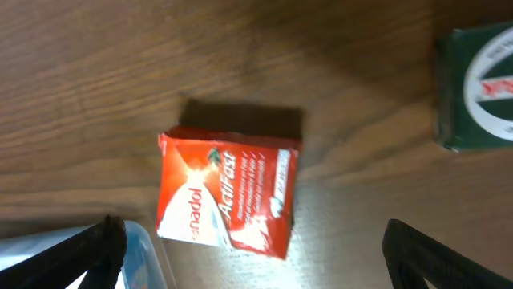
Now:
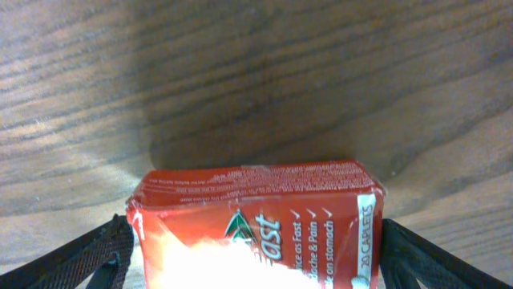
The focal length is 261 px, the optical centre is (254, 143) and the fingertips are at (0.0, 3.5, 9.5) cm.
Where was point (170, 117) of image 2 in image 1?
[200, 100]
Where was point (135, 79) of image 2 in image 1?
[182, 78]
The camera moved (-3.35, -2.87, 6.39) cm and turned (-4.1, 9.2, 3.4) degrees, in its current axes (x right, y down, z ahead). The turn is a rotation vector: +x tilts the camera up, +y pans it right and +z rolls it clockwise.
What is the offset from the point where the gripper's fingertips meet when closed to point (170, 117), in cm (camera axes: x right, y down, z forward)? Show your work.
Match in image 1: (200, 100)
Lens distortion: small
With the camera's turn undone = (200, 100) rotated by (4.1, -9.2, -3.4) degrees = (150, 83)
Parallax in y = 83 - 117 = -34 px
Pixels from centre = 83 - 143 = -60 px
Depth = (focal length * move down - pixels from centre * move ahead) / parallax = (261 * (-2.87) - (-60) * 6.39) / (-34) = (-749.07 - (-383.4)) / (-34) = -365.67 / (-34) = 10.8 cm
Right of the camera = (x - centre x) * depth / focal length = (170 - 254) * 10.8 / 261 = -3.5 cm
Down from the camera = (y - centre y) * depth / focal length = (117 - 143) * 10.8 / 261 = -1.1 cm
From the fingertips = (right, down, depth) - fingertips = (-3.5, -1.1, 10.8) - (0.0, 3.5, 9.5) = (-3.5, -4.6, 1.3) cm
Between the fingers? no
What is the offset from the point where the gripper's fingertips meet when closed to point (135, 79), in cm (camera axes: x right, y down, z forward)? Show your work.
Match in image 1: (182, 78)
Lens distortion: small
With the camera's turn undone = (182, 78) rotated by (4.1, -9.2, -3.4) degrees = (128, 59)
Parallax in y = 59 - 79 = -20 px
Pixels from centre = 59 - 143 = -84 px
Depth = (focal length * move down - pixels from centre * move ahead) / parallax = (261 * (-2.87) - (-84) * 6.39) / (-20) = (-749.07 - (-536.76)) / (-20) = -212.31 / (-20) = 10.6 cm
Right of the camera = (x - centre x) * depth / focal length = (135 - 254) * 10.6 / 261 = -4.8 cm
Down from the camera = (y - centre y) * depth / focal length = (79 - 143) * 10.6 / 261 = -2.6 cm
From the fingertips = (right, down, depth) - fingertips = (-4.8, -2.6, 10.6) - (0.0, 3.5, 9.5) = (-4.8, -6.1, 1.1) cm
Between the fingers? no
